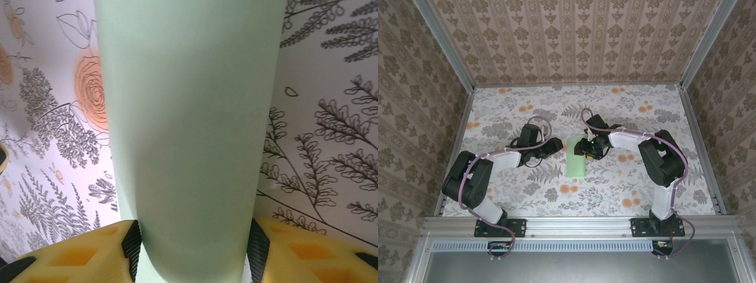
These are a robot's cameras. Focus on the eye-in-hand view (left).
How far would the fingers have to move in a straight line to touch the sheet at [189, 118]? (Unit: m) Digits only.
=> 0.049
